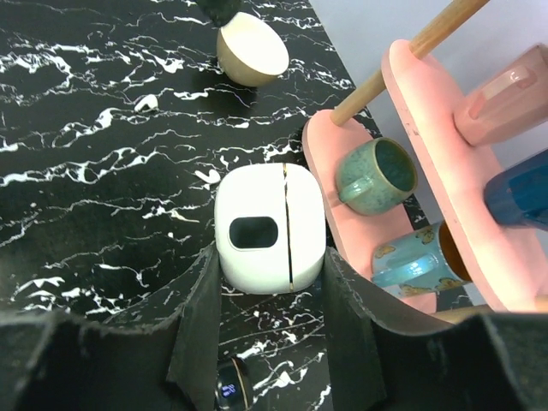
Width-wise, the white charging case at pixel (265,201) comes in at 1.7 in.
The white charging case at pixel (265,201) appears at a camera distance of 5.1 in.
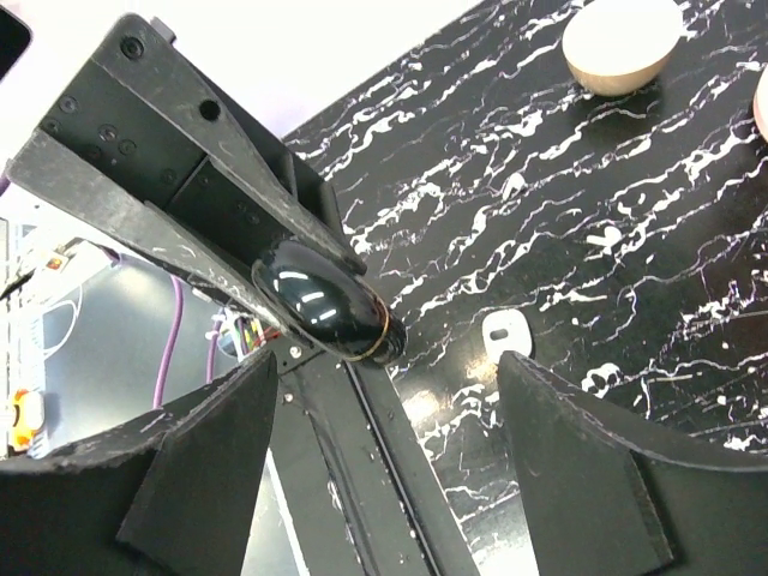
Width-wise, the glossy black rounded pod at pixel (327,303) comes in at 0.9 in.
The glossy black rounded pod at pixel (327,303) appears at a camera distance of 5.1 in.
